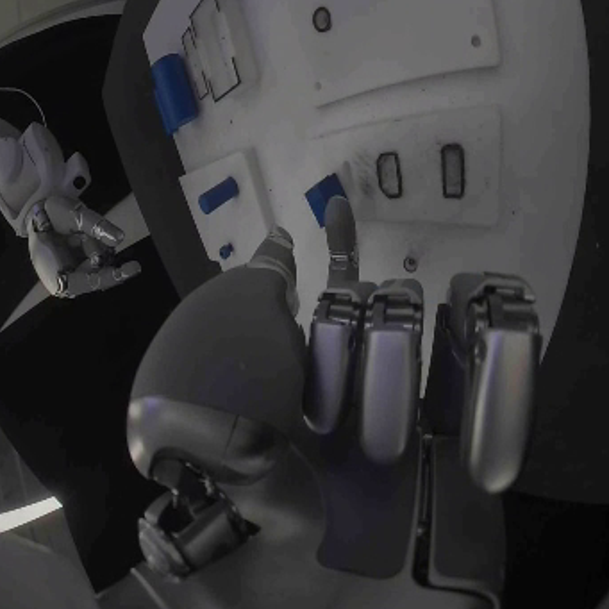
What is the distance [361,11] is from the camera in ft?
0.275

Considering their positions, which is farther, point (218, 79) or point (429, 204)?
point (218, 79)

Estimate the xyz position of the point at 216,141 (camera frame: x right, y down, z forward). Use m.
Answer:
(-0.090, -0.131, 0.212)

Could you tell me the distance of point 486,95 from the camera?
0.264ft

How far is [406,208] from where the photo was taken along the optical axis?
0.135 metres

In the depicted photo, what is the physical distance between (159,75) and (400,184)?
234mm

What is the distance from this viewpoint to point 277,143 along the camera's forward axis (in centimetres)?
17.3

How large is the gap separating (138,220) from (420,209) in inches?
62.62

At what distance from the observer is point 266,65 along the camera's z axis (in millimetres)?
138

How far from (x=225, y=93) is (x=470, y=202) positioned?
0.179 meters

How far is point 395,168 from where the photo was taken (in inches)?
4.90

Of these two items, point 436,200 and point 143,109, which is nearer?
point 436,200

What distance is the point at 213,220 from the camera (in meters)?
0.268

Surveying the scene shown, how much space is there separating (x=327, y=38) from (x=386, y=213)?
9.3 centimetres

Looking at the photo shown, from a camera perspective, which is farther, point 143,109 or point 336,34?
point 143,109

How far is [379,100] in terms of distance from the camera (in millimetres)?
115

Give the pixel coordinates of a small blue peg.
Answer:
(324,199)

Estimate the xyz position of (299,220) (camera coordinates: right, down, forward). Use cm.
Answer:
(-0.5, -5.8, 20.6)
